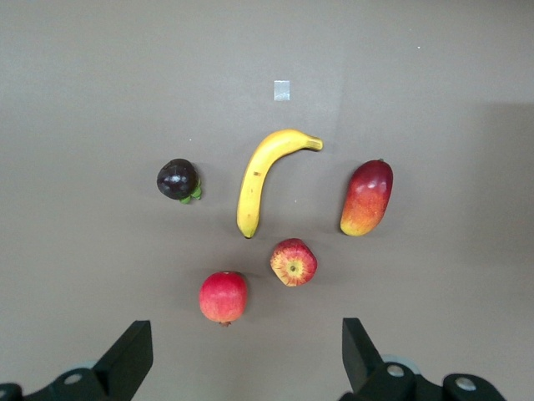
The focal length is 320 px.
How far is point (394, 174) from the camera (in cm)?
51.2
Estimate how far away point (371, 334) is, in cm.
55.6
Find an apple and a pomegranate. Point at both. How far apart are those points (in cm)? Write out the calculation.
Apple: at (293, 262), depth ≈ 47.9 cm
Pomegranate: at (224, 297), depth ≈ 48.3 cm
Gap in the image plane ≈ 11.5 cm
Depth gap = 48.3 - 47.9 = 0.4 cm
Total distance = sqrt(gap in the image plane^2 + depth gap^2) = sqrt(11.5^2 + 0.4^2) = 11.5 cm
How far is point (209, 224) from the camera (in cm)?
53.3
